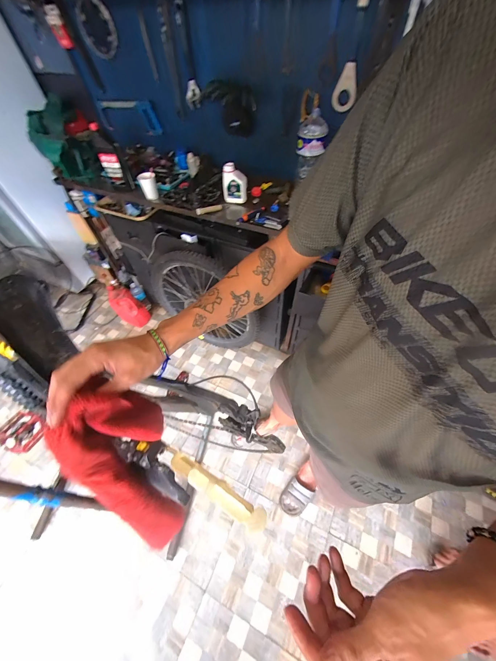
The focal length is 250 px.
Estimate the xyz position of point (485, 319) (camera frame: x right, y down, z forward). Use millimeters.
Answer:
(172, -8, 179)

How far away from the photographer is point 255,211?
3.501 feet

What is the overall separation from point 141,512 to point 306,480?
102.8 cm

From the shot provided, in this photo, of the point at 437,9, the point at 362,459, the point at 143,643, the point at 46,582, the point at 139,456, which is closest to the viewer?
the point at 437,9

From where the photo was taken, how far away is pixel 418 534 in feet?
3.647

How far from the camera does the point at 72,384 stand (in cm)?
29.7

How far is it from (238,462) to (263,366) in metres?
0.589

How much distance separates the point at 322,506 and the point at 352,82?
67.88 inches

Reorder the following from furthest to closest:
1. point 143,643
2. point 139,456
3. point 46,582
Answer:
point 46,582, point 143,643, point 139,456

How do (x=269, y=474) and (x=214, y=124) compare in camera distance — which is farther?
(x=269, y=474)

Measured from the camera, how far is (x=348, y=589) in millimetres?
271

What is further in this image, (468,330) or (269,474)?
(269,474)

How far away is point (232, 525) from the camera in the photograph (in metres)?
1.169

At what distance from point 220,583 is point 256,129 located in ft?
6.527

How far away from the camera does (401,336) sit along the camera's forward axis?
0.239 metres

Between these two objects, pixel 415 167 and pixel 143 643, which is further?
pixel 143 643

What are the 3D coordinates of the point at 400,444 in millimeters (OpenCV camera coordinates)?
(186, 139, 300)

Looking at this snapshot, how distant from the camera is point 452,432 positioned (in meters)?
0.228

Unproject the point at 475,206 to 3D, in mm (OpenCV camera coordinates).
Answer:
(163, -89, 177)

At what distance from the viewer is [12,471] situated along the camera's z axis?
4.263 ft

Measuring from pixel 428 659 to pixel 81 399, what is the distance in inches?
15.61

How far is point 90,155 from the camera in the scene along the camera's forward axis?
48.38 inches

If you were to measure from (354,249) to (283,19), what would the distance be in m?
1.132
